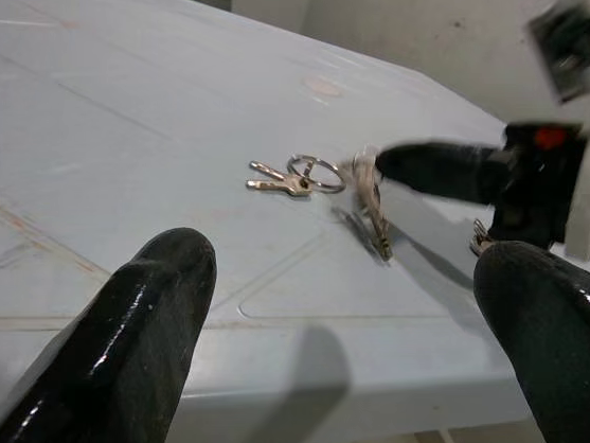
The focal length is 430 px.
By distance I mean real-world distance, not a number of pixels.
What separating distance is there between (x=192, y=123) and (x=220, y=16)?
475 millimetres

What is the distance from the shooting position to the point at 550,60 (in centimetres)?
16.6

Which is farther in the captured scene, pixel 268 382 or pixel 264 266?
pixel 264 266

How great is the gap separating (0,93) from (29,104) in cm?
1.7

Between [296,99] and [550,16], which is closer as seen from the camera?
[550,16]

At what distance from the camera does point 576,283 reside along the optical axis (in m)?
0.070

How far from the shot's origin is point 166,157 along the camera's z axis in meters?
0.244

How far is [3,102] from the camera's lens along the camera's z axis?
0.242 metres

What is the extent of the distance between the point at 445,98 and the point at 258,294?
65.5 centimetres

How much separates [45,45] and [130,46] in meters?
0.083

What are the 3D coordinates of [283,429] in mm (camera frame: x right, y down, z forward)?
(-4, 71, 145)

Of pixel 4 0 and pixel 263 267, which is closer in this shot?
pixel 263 267

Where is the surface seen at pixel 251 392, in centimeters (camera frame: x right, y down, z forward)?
(-1.4, 5.4, 13.6)

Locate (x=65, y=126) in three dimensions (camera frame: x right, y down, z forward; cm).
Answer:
(-12.7, -5.2, 24.0)

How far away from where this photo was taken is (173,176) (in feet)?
0.751

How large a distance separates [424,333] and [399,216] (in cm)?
9.9

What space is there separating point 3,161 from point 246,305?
0.131 m

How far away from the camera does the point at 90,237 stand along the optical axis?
0.172 metres

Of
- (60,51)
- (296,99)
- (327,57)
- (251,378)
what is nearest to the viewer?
(251,378)

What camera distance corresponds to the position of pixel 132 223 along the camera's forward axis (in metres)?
0.187

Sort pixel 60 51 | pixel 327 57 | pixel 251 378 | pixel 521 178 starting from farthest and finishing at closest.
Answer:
pixel 327 57, pixel 60 51, pixel 521 178, pixel 251 378

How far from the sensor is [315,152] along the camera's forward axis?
31.5 centimetres

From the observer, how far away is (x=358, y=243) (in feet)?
0.748
